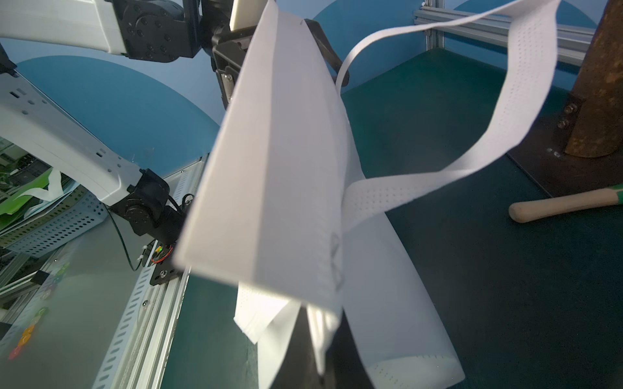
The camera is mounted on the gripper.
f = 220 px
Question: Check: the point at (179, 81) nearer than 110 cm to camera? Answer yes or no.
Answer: yes

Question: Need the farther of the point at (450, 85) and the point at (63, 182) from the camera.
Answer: point at (63, 182)

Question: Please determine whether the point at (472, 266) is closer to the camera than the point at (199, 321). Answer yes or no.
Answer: yes

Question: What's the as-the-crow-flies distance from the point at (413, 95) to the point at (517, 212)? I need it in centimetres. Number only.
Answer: 35.3

